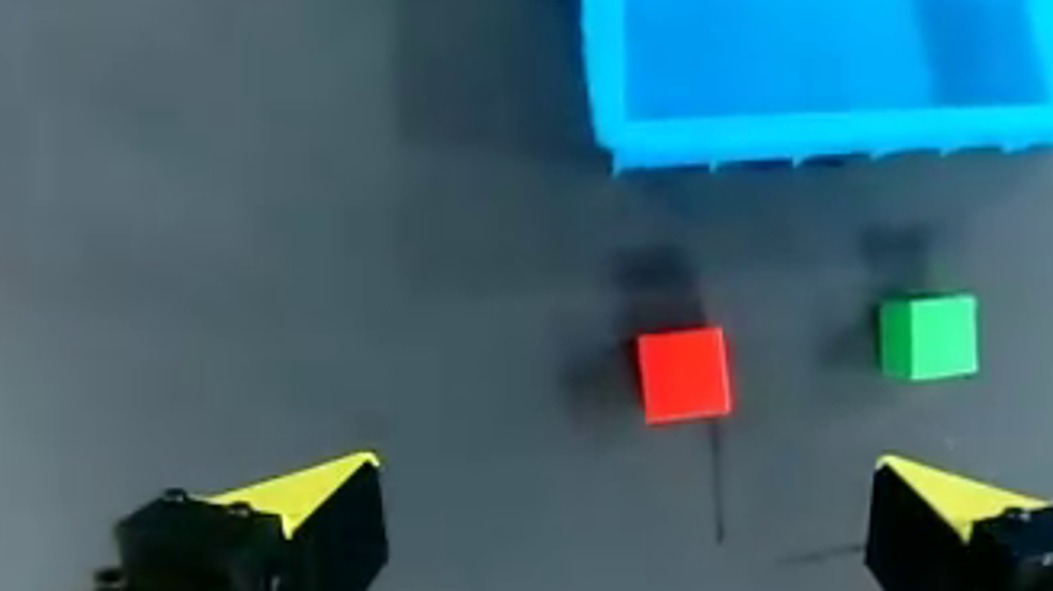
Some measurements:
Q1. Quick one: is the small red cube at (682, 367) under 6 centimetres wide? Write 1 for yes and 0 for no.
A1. 1

